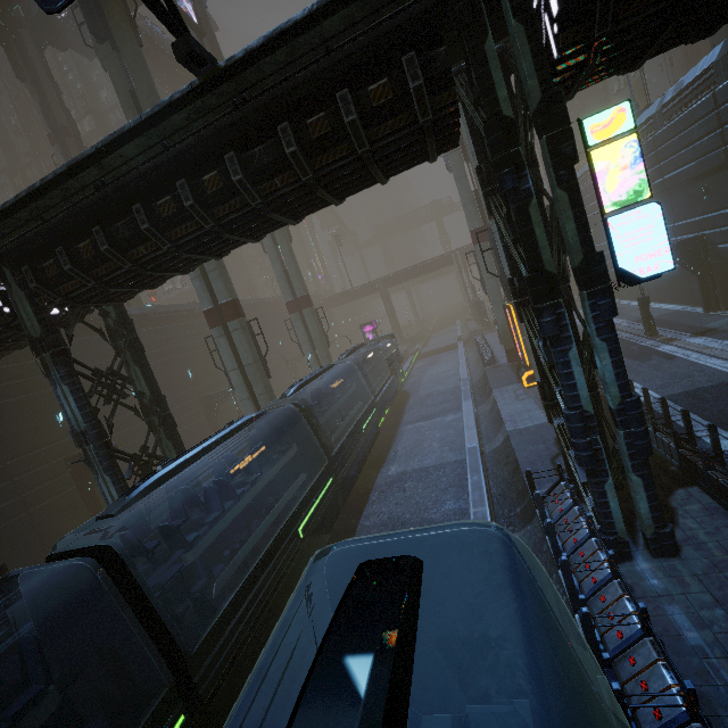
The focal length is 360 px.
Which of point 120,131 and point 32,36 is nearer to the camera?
point 120,131

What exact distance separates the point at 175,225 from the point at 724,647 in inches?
530

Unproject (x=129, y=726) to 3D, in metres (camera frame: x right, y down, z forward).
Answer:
(-4.34, 6.70, 6.73)

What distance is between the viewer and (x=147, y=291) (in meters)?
57.5

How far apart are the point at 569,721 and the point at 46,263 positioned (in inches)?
533

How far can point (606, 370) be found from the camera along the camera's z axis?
7.33m

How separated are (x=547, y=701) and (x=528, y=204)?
744 centimetres

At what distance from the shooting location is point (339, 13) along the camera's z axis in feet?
20.7

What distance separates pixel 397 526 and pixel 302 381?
7.38m

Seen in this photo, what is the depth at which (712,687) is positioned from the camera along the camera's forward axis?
5535 millimetres

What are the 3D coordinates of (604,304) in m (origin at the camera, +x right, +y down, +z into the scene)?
(4.67, -1.16, 7.06)

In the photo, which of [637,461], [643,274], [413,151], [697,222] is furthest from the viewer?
[697,222]

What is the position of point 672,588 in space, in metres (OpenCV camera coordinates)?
(6.09, 4.43, 7.18)

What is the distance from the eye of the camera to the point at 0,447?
19.3 meters

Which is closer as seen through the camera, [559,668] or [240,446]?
[559,668]

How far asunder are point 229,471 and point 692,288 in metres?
31.9

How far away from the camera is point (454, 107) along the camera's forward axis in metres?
7.16

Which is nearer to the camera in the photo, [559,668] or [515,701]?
[515,701]

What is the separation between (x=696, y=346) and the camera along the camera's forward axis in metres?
18.5

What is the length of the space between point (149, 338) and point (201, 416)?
26.5ft

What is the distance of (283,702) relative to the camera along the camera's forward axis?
28.9 feet

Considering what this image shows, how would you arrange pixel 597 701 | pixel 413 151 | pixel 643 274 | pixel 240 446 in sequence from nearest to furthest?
pixel 597 701 → pixel 643 274 → pixel 413 151 → pixel 240 446

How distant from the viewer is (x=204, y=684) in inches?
276
